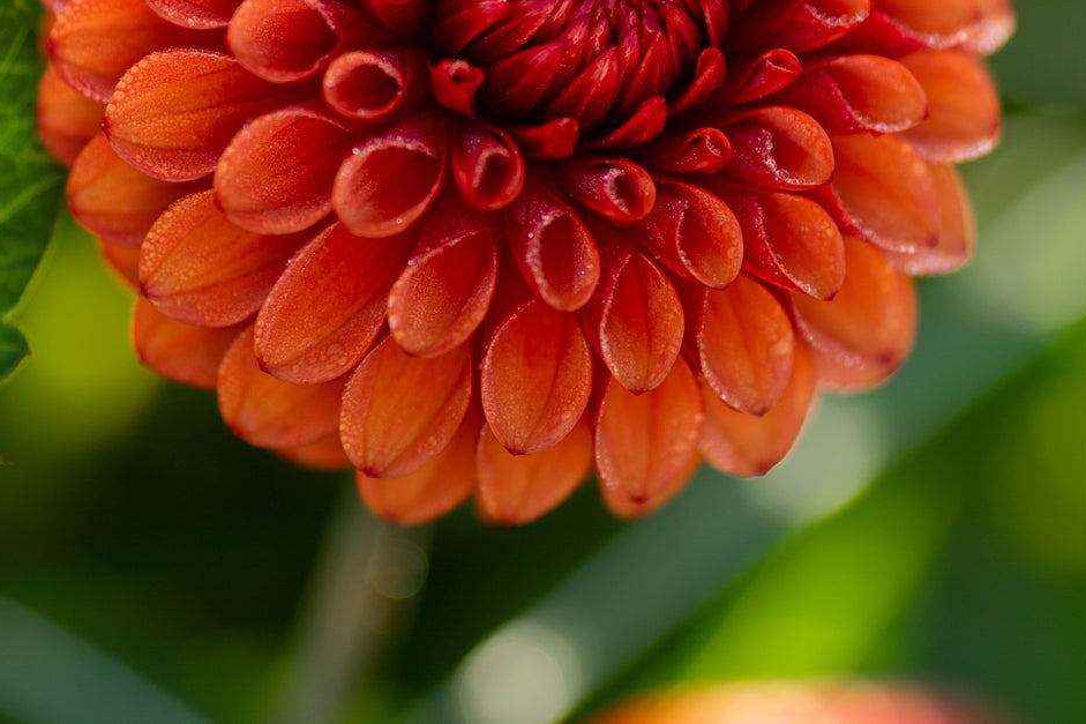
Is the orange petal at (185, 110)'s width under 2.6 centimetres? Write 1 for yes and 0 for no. 1
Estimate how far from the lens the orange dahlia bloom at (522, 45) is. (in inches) Around 7.9 inches
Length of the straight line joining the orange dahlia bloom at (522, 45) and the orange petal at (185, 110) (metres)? Around 0.034 metres
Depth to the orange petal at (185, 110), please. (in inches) Around 7.5 inches
